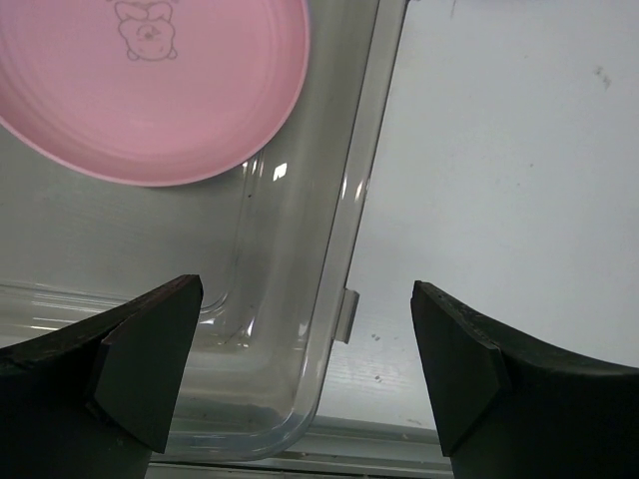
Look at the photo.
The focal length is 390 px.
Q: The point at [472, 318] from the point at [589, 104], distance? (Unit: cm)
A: 38.9
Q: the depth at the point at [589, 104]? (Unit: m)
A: 0.379
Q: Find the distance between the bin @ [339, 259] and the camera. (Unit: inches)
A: 9.5
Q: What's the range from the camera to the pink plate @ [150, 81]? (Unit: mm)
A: 249
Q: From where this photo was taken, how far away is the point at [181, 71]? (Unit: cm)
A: 25.3
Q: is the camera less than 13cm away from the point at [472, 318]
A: Yes.
